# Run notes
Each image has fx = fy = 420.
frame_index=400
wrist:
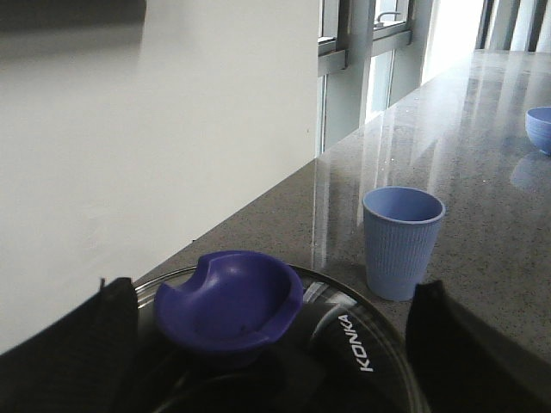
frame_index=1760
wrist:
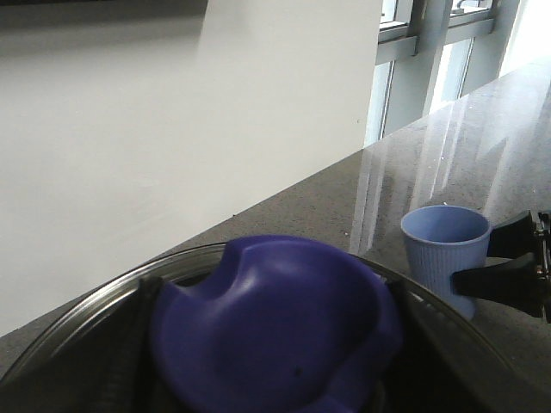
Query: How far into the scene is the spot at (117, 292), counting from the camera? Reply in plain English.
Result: Looks like 0.188 metres.
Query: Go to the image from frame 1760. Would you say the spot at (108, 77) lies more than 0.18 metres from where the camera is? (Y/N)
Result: Y
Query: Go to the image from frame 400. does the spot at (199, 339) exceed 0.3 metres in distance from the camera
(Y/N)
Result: N
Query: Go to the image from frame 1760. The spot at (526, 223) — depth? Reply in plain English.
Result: About 0.415 metres from the camera.
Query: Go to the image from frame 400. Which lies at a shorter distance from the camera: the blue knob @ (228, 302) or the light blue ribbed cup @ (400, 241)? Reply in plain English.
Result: Going with the blue knob.
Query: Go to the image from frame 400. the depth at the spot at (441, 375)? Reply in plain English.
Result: I'd estimate 0.092 metres.
